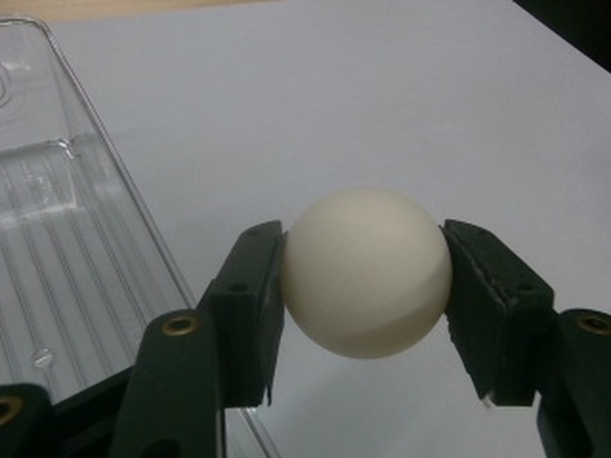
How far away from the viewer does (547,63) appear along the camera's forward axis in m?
0.45

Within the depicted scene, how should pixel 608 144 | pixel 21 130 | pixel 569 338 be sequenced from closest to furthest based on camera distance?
pixel 569 338 → pixel 21 130 → pixel 608 144

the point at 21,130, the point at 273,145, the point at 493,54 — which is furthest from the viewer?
the point at 493,54

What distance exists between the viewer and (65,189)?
22.9 cm

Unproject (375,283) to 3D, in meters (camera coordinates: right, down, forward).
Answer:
(0.012, 0.009, 0.070)

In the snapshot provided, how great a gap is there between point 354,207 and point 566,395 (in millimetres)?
45

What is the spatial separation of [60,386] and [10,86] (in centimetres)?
14.4

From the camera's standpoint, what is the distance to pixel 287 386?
0.642 ft

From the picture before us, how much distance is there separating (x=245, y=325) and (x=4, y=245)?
7.41 inches

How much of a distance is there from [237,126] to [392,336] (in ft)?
0.78

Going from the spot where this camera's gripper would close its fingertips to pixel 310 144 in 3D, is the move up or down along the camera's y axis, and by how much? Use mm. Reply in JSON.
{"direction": "up", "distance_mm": 67}

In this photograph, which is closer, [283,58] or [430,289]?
[430,289]

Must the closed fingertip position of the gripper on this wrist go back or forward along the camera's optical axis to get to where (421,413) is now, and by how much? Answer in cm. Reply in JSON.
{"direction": "forward", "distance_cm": 8.9}

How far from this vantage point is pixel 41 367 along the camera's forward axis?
179 millimetres

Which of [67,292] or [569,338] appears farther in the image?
[67,292]

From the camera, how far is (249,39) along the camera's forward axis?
0.35 m

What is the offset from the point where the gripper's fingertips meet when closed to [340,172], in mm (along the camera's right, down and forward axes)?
(10, -46, 171)

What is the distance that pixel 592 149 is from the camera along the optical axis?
1.235 feet

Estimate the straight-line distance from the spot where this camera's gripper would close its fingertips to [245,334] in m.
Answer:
0.05

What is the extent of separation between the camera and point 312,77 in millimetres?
338

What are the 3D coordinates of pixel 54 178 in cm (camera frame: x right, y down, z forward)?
(-13.7, -2.8, 23.1)

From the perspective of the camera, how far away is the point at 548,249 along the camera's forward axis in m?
0.29

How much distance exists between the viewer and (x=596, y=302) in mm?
269

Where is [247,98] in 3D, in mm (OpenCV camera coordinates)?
(-42, -96, 305)

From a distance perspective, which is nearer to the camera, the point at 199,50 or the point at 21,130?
the point at 21,130

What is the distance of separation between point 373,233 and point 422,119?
0.972ft

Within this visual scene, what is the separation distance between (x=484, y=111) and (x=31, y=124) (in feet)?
1.13
